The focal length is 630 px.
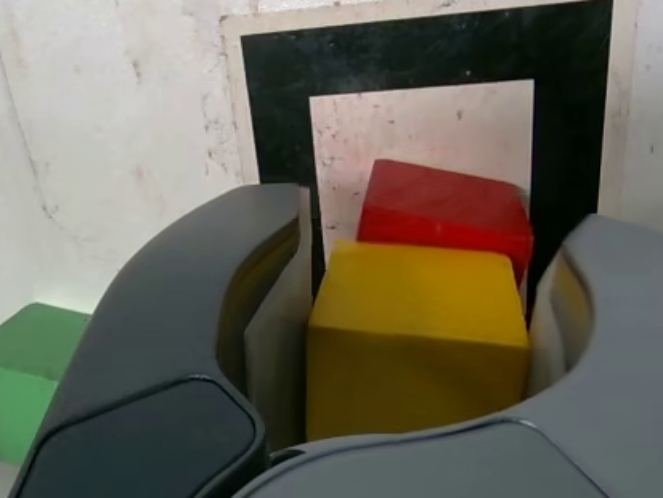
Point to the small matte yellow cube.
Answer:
(419, 334)

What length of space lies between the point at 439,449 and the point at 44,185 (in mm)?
183

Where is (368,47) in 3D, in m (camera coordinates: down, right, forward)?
(-0.055, 0.010, 0.174)

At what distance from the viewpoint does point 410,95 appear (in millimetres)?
177

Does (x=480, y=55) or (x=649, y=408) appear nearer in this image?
(x=649, y=408)

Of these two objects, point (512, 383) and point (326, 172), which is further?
point (326, 172)

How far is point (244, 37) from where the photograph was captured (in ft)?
0.583

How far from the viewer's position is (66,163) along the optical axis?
201 mm

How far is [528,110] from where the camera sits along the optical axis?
0.569ft

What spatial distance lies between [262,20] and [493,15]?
0.062 meters

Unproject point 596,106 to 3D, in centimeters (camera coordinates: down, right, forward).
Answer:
(-3.7, 6.9, 17.0)

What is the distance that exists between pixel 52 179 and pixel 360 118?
10.5 cm

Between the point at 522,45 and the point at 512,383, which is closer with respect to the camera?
the point at 512,383

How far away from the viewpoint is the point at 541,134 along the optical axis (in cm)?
17.5

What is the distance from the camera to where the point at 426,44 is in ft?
0.561

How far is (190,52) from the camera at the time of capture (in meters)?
0.181

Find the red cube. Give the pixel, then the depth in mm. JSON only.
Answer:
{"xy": [447, 209], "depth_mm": 153}

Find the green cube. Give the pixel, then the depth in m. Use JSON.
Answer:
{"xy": [15, 375], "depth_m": 0.188}

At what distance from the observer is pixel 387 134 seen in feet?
0.596

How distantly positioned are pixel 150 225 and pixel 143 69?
0.050m
